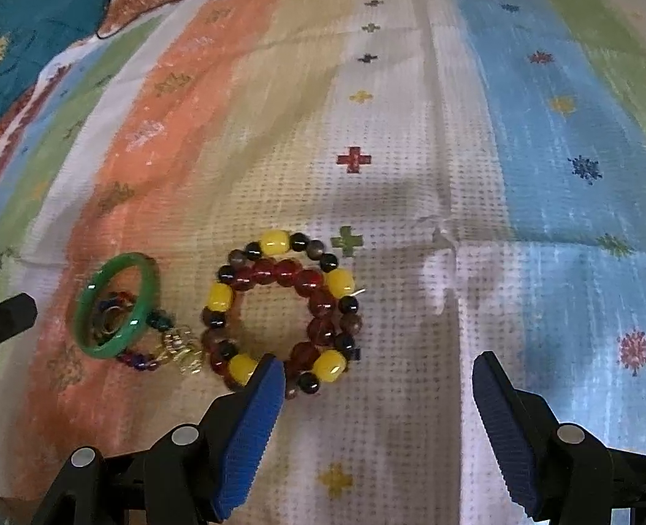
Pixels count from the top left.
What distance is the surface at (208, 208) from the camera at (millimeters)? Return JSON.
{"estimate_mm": 231}
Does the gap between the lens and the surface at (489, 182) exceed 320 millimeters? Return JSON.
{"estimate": false}
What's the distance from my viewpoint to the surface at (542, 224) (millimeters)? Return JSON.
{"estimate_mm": 173}
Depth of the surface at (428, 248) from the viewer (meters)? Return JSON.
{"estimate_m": 0.179}
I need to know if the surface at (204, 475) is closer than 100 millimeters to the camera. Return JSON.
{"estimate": true}
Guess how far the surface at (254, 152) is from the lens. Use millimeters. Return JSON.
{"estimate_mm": 244}
